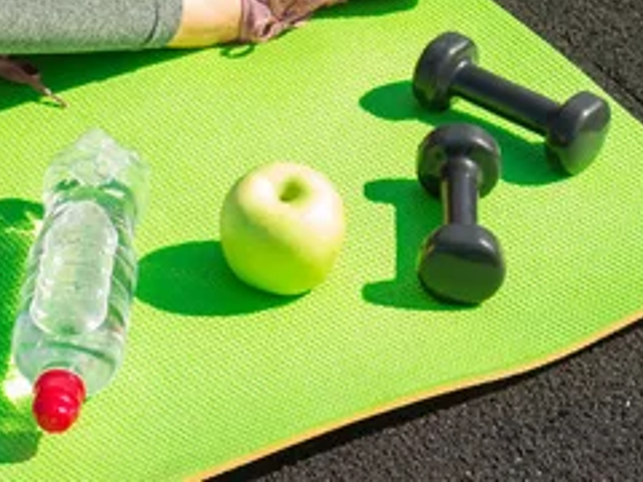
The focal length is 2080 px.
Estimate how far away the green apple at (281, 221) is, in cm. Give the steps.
Opposite edges: (281, 161), (282, 297)
Real span ≈ 15.8 cm
Span in the image = √((282 - 281)² + (297 - 161)²) = 136 px
Distance from the camera = focal length × real span / span in the image = 2080 × 15.8 / 136 = 241.6 cm
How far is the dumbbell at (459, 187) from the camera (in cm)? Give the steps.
Opposite edges: (461, 122), (461, 305)
Real span ≈ 21.9 cm
Span in the image = 305 - 122 = 183 px
Distance from the camera = focal length × real span / span in the image = 2080 × 21.9 / 183 = 248.9 cm
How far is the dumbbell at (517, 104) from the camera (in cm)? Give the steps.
Opposite edges: (418, 58), (604, 145)
Real span ≈ 26.4 cm
Span in the image = √((604 - 418)² + (145 - 58)²) = 205 px
Distance from the camera = focal length × real span / span in the image = 2080 × 26.4 / 205 = 267.9 cm
